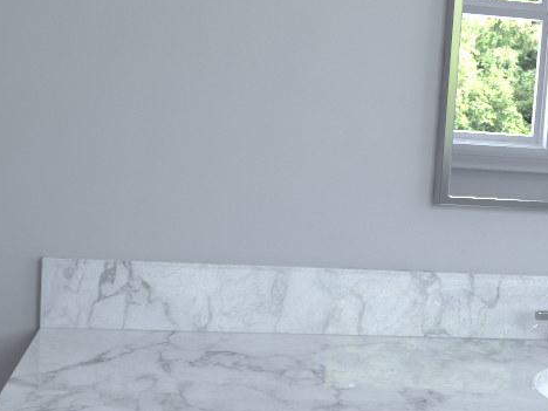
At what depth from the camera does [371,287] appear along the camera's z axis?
5.53 ft

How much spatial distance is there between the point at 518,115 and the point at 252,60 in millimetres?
439

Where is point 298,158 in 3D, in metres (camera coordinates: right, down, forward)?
(0.04, -0.08, 1.67)

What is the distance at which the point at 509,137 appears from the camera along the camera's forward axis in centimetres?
167

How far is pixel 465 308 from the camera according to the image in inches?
67.1

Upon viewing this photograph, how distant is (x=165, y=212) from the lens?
1.67 metres

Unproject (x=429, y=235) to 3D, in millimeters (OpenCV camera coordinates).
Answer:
(257, 50, 1706)

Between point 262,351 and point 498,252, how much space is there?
448 millimetres

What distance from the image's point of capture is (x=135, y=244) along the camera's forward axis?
1667mm

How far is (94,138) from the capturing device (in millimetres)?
1645

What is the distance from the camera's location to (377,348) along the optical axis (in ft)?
5.28

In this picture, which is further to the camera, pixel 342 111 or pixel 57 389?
pixel 342 111

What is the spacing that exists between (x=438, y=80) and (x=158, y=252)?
0.53 m

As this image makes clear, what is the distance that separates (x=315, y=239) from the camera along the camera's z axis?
1690mm

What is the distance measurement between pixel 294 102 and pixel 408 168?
0.21 m

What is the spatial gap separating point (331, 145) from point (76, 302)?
0.47m

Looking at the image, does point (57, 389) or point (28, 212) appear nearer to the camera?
point (57, 389)

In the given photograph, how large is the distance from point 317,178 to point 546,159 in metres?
0.38

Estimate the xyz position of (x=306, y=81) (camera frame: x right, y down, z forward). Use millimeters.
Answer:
(52, -198, 1662)

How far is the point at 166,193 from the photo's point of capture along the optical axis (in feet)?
5.45

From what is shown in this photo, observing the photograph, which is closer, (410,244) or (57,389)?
(57,389)
